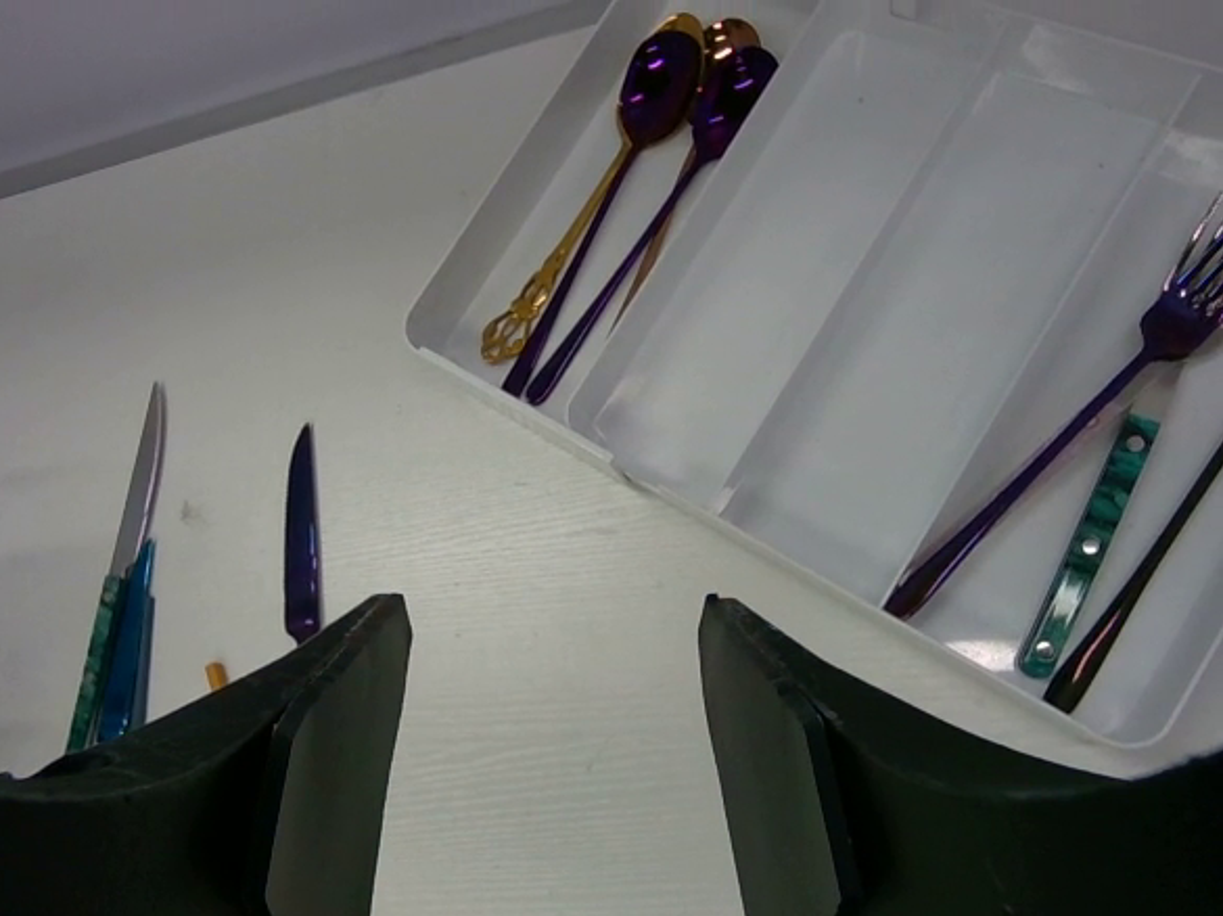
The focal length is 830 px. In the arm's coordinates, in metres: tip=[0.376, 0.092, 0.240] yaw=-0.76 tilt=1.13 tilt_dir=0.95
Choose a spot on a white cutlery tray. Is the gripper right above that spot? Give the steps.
White cutlery tray: at (935, 235)
Going straight down, the gripper lands at: (705, 671)
Gap right in the image ≈ 0.117 m
Gap up in the image ≈ 0.196 m
Image right, in the arm's axes = (cos(yaw), sin(yaw)) = (cos(-0.76), sin(-0.76)) = (0.725, -0.689)
Image up, in the arm's axes = (-sin(yaw), cos(yaw)) = (0.689, 0.725)
Move = gap right × image right + gap up × image up = 0.117 × (0.725, -0.689) + 0.196 × (0.689, 0.725) = (0.220, 0.061) m
Target = tip + move = (0.376, 0.092) + (0.220, 0.061) = (0.596, 0.153) m
Distance to move = √(0.220² + 0.061²) = 0.228 m
Lined up (within 0.02 m)? 0.228 ≥ 0.02, so no
